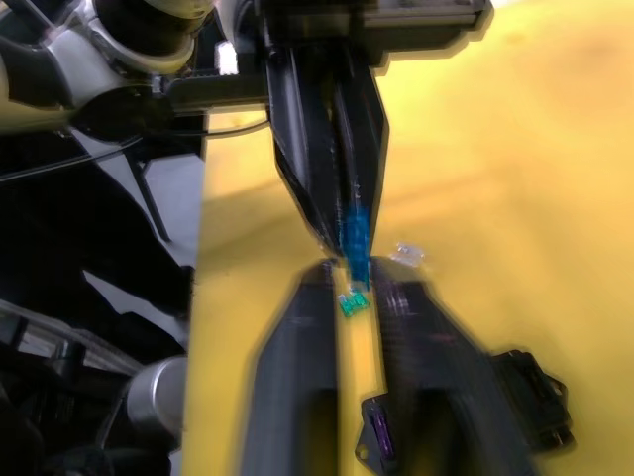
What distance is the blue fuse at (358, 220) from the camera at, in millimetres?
~95 millimetres
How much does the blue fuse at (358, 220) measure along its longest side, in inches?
~0.8 inches
